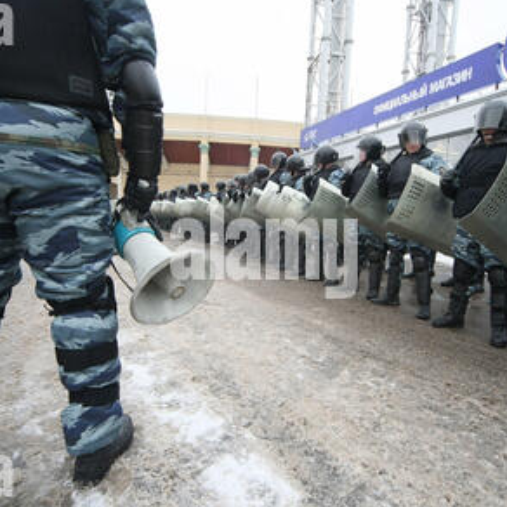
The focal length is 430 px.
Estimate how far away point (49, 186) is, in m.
1.269
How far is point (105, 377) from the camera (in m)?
1.371
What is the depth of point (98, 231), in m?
1.345
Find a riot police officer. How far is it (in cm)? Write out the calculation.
Position in the image: (467, 200)
Opposite edges: (490, 101), (490, 342)
Size in pixels = 342 - 101 = 241 px
Real size ≈ 158.2 cm
Depth = focal length * real size / size in pixels = 430 * 158.2 / 241 = 282.3 cm
